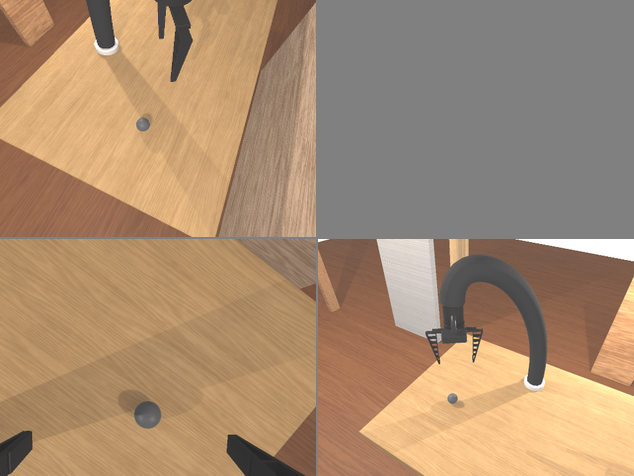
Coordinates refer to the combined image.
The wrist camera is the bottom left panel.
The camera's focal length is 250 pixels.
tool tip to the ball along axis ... 0.222 m
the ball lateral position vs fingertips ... right: 0.024 m
